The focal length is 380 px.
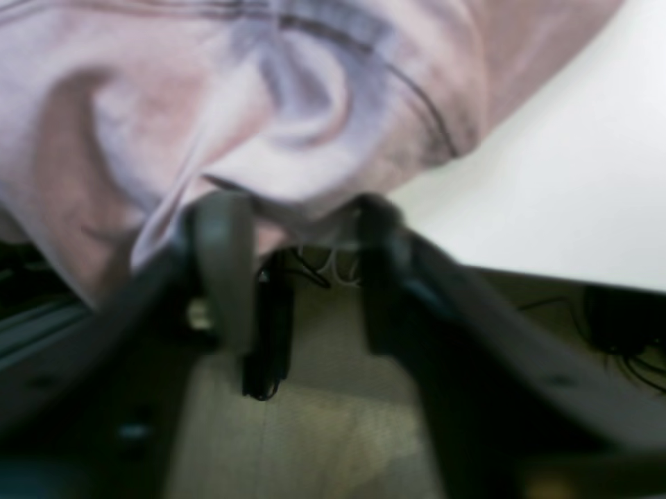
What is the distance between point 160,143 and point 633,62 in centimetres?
12.9

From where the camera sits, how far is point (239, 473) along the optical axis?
1019 millimetres

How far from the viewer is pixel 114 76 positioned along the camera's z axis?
10.2 cm

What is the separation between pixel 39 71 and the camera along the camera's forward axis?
0.326 ft

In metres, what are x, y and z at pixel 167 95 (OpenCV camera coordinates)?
(-0.047, -0.044, 0.104)

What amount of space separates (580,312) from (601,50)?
0.89 meters

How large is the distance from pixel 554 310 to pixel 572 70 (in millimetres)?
867

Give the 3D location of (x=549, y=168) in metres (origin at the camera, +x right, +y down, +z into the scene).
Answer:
(0.060, -0.023, 0.111)

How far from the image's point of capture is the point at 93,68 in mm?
101

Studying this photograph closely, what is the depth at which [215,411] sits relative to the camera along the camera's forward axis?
0.99 metres

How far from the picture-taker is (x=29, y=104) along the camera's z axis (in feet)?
0.33

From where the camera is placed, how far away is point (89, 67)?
3.96 inches

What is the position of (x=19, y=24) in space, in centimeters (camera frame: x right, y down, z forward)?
(-8.9, -6.4, 10.0)

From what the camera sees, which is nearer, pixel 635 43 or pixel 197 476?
pixel 635 43

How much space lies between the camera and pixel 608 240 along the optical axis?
0.11 m

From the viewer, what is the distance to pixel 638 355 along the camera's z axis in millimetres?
852

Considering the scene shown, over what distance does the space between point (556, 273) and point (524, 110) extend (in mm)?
47

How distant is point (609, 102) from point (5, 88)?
16.6 cm

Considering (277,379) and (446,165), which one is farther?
(277,379)

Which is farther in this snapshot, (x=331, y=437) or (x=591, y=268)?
(x=331, y=437)

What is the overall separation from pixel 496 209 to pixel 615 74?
4.5cm
